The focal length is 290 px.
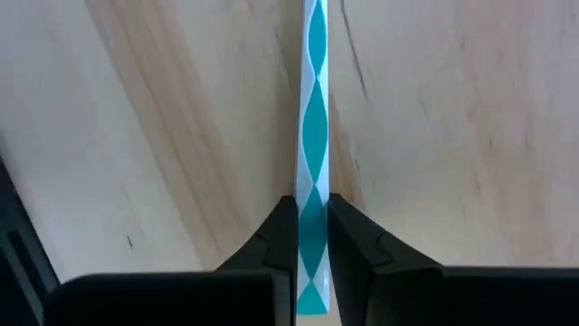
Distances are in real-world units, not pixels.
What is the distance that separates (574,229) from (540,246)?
1.1 cm

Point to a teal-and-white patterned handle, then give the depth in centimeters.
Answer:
[313, 109], 9.2 centimeters

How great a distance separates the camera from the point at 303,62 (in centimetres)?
9.1

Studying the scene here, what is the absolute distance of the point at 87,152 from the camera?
0.109m

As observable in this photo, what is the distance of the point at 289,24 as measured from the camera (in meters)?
0.089

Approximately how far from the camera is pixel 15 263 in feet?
0.397

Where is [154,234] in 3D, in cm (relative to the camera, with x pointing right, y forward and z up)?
(-5.1, 11.2, -2.8)

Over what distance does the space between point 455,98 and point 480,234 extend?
0.045 m

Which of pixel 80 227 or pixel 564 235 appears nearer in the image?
pixel 564 235

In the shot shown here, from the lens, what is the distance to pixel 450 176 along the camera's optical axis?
92 millimetres

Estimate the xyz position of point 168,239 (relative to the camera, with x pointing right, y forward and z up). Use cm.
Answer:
(-4.5, 11.2, -3.0)

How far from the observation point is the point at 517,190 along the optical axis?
0.297 feet

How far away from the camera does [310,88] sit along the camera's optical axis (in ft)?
0.301

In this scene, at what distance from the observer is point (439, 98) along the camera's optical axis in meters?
0.088

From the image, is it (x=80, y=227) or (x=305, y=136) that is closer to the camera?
(x=305, y=136)

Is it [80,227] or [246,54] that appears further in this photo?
[80,227]

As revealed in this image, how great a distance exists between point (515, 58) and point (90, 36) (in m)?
0.133

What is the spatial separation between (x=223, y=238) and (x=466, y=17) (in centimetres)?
10.5
